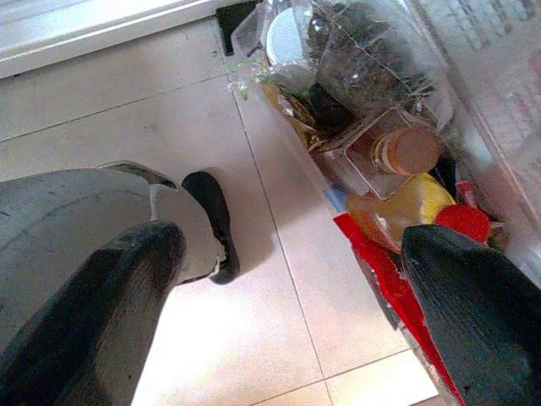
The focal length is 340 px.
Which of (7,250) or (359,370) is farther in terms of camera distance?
(359,370)

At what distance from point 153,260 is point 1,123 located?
2.330ft

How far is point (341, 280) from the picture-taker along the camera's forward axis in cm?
64.0

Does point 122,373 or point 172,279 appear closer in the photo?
point 122,373

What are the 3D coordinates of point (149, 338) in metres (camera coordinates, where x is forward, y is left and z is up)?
(0.083, 0.030, -0.034)

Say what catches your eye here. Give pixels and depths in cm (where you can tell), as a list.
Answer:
- tiled floor (168, 111): 62.6 cm
- brown-capped jar (408, 149)

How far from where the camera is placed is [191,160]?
635 mm

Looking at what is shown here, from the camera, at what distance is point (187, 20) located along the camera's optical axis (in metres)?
0.610

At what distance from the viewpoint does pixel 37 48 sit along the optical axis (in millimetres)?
542

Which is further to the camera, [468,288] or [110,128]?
[110,128]

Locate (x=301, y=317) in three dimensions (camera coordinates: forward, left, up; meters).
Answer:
(0.639, -0.057, -0.221)

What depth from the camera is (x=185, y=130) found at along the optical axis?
2.068 ft

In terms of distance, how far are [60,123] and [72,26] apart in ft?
0.567

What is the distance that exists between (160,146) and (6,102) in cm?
27.6

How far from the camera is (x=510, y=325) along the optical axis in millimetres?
60

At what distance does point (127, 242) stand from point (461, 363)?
8.1 centimetres

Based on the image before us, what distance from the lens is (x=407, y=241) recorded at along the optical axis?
0.324ft

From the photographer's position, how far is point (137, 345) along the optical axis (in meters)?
0.076
